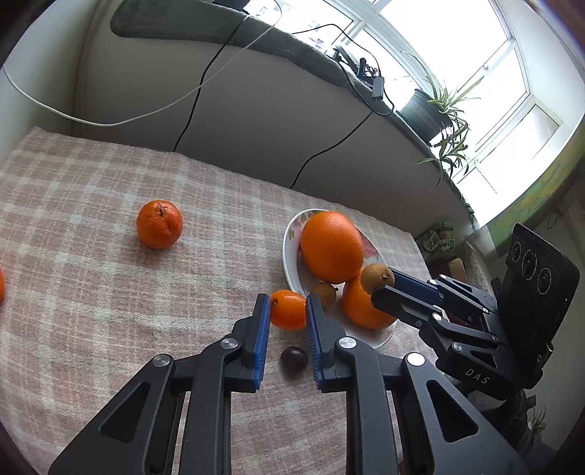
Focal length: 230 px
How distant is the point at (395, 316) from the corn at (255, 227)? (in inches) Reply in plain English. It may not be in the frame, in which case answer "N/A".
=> N/A
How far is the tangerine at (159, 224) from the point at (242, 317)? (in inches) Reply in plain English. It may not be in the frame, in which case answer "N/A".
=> As the crow flies, the tangerine at (159, 224) to the point at (242, 317) is 4.1 inches.
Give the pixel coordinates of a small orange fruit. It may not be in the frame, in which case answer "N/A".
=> (289, 310)
